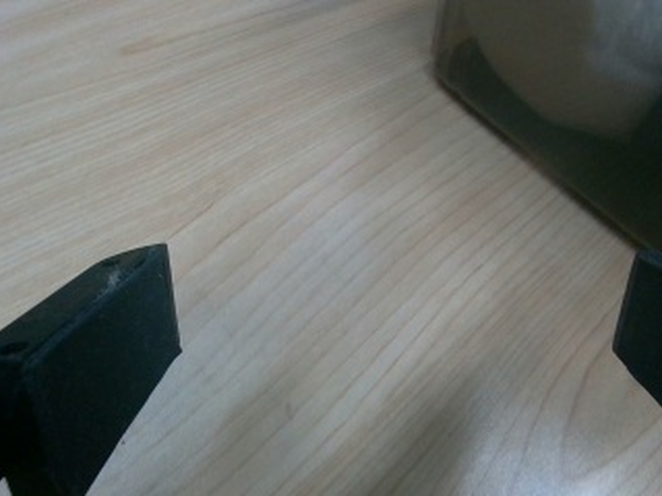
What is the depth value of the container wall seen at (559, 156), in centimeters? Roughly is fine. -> 16 cm
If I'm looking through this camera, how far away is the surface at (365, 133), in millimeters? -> 178 mm
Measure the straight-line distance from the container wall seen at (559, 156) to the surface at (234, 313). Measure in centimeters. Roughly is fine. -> 13 cm
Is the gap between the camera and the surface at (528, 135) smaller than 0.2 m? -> yes
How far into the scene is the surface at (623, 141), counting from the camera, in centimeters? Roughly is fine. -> 14 cm
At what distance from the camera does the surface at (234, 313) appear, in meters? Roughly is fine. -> 0.14 m
